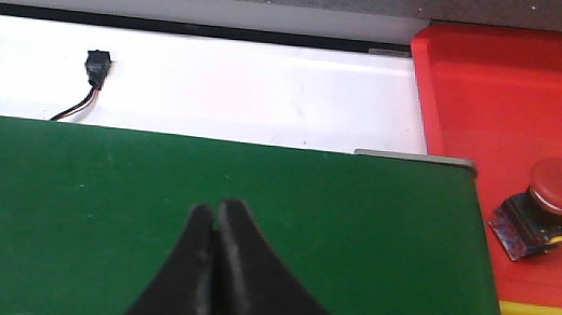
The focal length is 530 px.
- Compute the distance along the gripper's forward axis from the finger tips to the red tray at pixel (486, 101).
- 0.354 meters from the fingertips.
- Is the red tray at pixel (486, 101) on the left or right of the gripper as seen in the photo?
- Looks like right.
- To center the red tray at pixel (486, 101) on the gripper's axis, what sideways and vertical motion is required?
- You'd move 0.240 meters to the right and 0.100 meters down.
